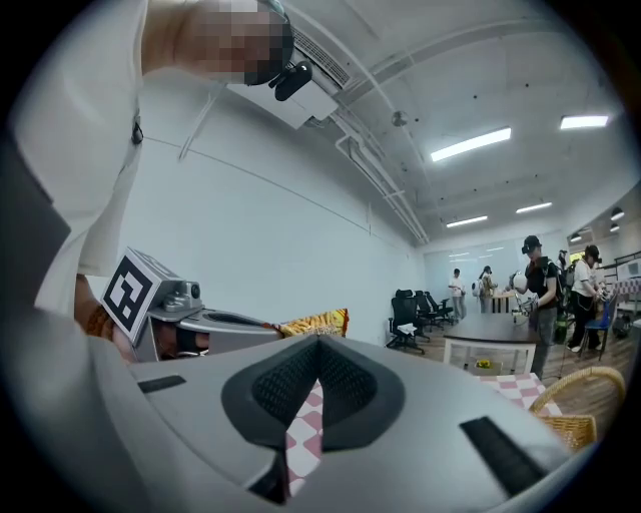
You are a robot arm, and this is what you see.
the surface at (249, 310) observed depth: 1.0 m
lens-to-surface at (236, 225) distance: 1.0 m
nearer the camera, the surface at (377, 328) or the surface at (274, 322): the surface at (274, 322)
the surface at (310, 308) camera distance: 1.4 m
the surface at (308, 192) camera distance: 1.6 m
the surface at (413, 344) distance to camera: 2.2 m
